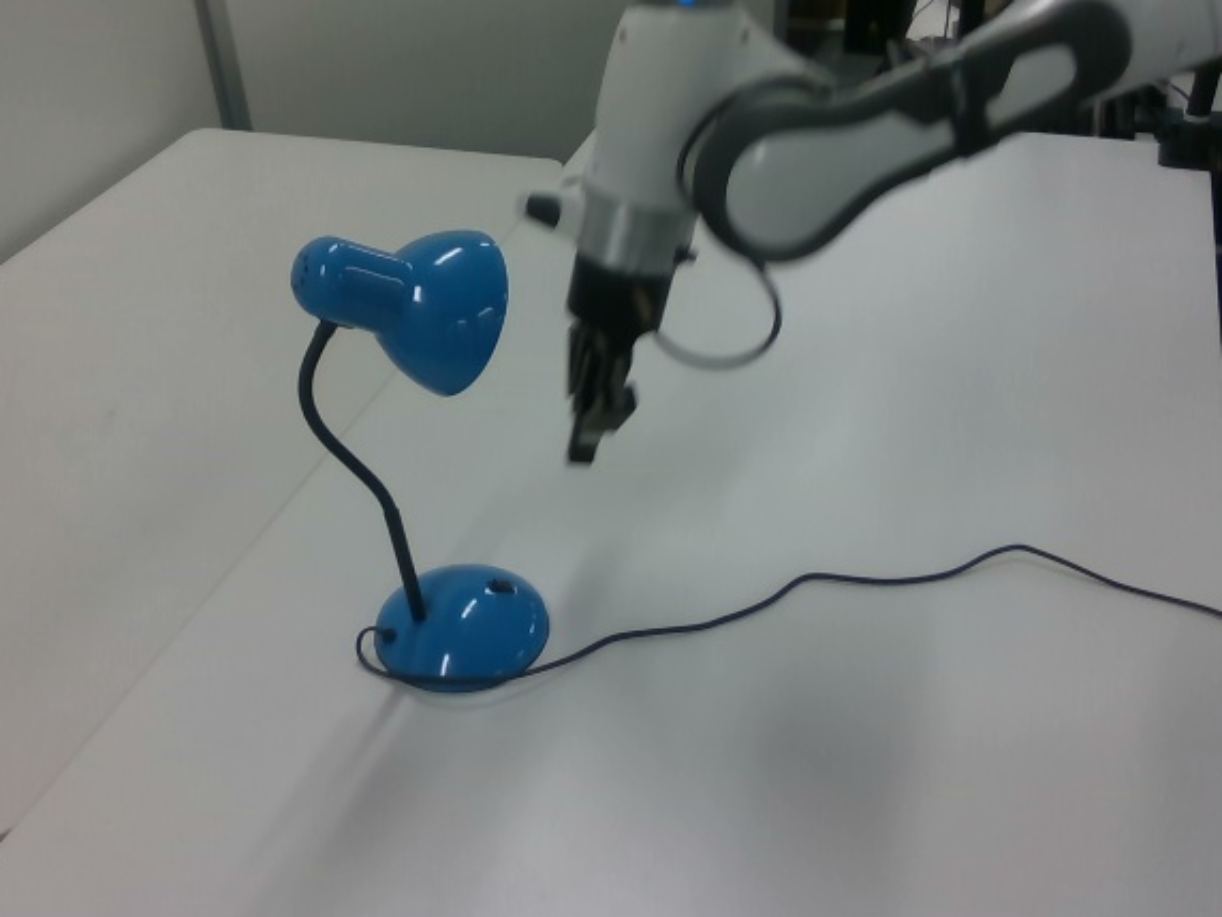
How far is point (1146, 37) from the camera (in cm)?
75.8
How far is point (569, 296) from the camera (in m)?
0.96
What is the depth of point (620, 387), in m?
0.95
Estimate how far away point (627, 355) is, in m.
0.96
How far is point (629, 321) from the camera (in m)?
0.94
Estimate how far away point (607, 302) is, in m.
0.94
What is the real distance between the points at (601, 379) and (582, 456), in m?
0.08
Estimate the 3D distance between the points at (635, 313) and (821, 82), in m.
0.20
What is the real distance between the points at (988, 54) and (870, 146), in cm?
8.1
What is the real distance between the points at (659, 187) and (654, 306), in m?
0.10
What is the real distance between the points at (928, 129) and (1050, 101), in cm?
7.1
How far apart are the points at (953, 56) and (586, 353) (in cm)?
33.6
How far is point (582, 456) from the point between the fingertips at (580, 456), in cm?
1.7
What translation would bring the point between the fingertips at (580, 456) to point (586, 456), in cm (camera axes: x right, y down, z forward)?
0.5, 0.0, -1.7
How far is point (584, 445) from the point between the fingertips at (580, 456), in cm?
2.4
